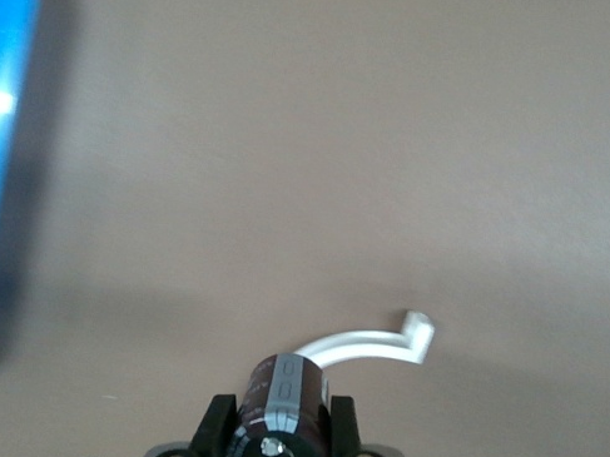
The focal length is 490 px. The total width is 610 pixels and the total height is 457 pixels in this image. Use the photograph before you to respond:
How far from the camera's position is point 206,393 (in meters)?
0.306

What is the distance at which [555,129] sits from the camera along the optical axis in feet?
0.992

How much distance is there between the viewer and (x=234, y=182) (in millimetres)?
299

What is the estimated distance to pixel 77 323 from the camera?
301 mm

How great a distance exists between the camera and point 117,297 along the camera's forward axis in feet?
0.986

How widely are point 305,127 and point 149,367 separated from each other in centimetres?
17.9

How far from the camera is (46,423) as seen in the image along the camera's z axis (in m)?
0.304

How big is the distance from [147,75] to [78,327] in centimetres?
16.0

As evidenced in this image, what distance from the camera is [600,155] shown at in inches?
11.96

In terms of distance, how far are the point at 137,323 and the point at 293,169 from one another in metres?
0.137

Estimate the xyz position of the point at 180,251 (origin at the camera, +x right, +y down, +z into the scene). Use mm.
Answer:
(-76, 14, 300)

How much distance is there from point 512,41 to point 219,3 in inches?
7.00

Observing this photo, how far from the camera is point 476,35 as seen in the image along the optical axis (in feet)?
0.979

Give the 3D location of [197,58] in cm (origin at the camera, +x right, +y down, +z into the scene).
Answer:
(-6.4, -10.1, 29.5)

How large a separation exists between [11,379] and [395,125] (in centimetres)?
28.8

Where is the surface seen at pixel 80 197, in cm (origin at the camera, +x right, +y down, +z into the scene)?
(-13.6, -1.9, 29.7)

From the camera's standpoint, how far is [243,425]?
5.09 inches

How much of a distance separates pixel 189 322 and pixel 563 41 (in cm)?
28.8
